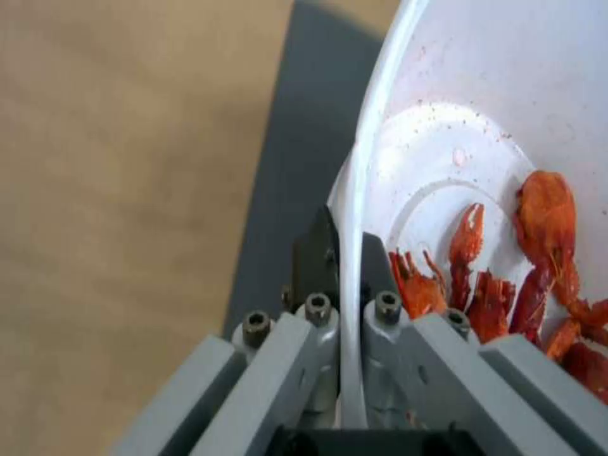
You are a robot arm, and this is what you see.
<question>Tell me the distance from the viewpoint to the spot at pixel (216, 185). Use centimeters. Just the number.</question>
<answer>24.8</answer>
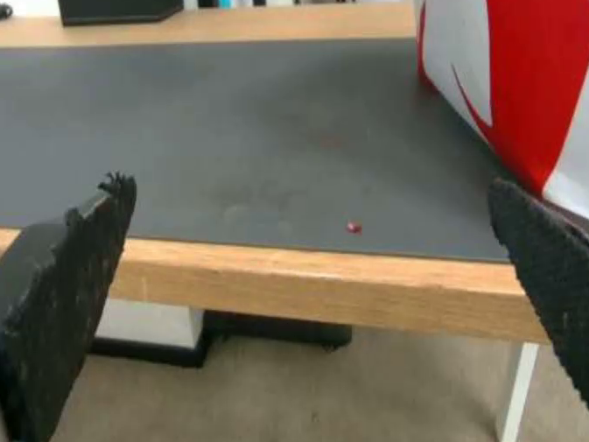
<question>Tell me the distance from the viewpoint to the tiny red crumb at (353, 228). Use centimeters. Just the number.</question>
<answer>26.4</answer>
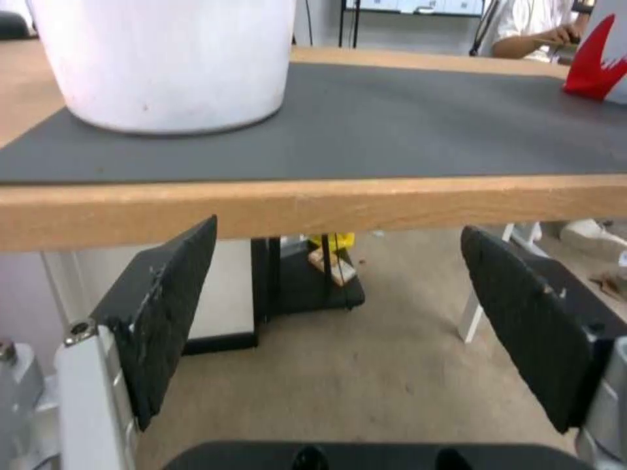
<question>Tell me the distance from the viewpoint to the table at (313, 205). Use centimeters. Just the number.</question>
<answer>21.8</answer>
